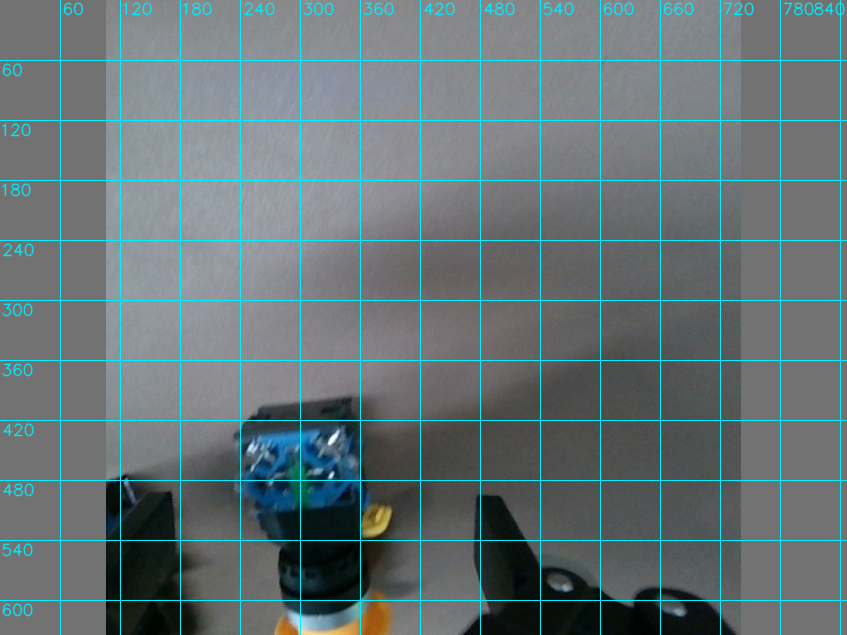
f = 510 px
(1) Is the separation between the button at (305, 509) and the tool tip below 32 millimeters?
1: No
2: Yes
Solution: 2: Yes
